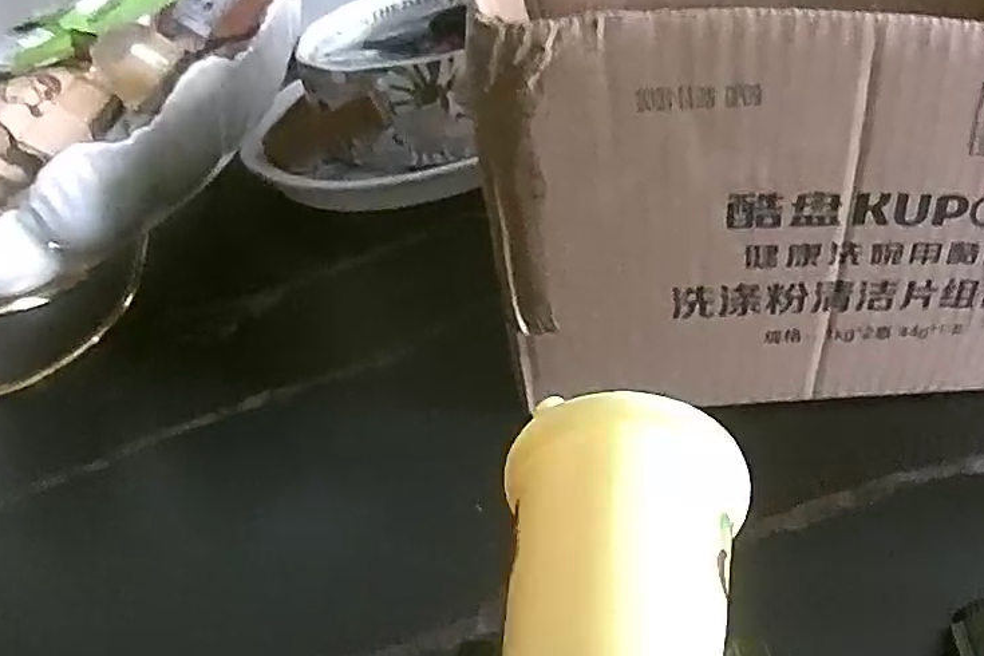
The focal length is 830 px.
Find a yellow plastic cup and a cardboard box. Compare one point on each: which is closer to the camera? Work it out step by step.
Yellow plastic cup: at (624, 492), depth ~ 11.9 cm
Cardboard box: at (795, 141), depth ~ 21.1 cm
Compare the depths: 11.9 < 21.1
Answer: yellow plastic cup
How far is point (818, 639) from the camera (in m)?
0.239
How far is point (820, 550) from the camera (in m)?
0.259
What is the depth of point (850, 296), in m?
0.257
